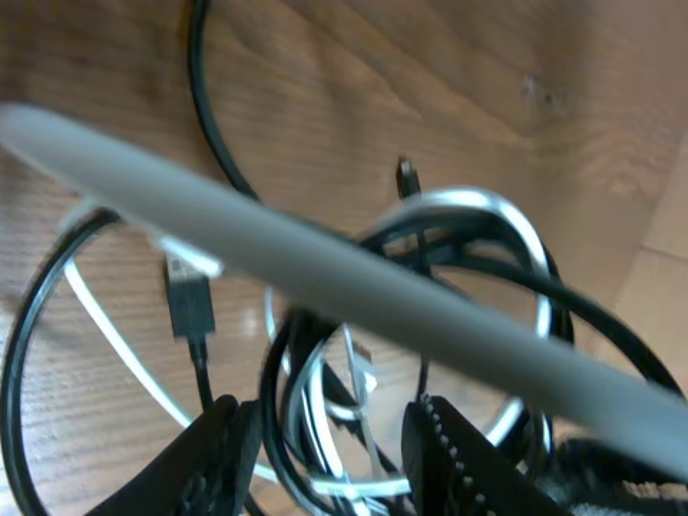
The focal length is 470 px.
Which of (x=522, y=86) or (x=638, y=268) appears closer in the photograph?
(x=522, y=86)

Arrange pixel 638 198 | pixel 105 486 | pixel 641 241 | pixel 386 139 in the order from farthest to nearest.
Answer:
pixel 641 241
pixel 638 198
pixel 386 139
pixel 105 486

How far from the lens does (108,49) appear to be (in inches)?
5.20

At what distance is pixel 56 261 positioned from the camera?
0.141 metres

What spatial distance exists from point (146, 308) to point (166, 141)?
0.061 m

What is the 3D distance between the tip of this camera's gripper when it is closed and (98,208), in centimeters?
10.2

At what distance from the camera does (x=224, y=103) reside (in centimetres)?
16.4

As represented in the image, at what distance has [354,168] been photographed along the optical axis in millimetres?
222

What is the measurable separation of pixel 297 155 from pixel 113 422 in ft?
0.418

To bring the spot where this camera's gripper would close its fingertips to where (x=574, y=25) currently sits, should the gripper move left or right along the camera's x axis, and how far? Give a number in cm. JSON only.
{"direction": "right", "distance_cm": 16.6}

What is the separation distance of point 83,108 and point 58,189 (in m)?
0.025

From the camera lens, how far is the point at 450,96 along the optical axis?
257mm

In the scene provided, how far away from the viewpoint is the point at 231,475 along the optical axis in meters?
0.084

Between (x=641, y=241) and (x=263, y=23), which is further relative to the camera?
(x=641, y=241)

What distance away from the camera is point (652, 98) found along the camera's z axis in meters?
0.524

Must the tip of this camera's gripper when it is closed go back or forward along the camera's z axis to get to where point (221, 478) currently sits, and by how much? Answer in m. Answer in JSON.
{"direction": "back", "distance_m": 0.017}

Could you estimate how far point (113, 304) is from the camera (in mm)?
159

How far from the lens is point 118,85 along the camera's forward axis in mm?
137

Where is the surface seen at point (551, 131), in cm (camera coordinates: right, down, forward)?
(16.0, -9.8, 36.2)

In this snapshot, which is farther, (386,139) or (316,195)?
(386,139)

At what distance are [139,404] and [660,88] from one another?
0.611 m

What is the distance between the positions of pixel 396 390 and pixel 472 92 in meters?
0.200

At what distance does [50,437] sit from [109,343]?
3.8cm

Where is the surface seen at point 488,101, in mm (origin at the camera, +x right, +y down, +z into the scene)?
(87, -95, 285)

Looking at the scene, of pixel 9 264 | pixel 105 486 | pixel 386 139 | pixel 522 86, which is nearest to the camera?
pixel 9 264

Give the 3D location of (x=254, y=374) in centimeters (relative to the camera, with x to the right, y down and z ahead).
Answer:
(-4.3, 5.5, 22.0)

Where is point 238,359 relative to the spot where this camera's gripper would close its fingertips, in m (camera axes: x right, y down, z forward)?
(-0.045, 0.012, 0.115)
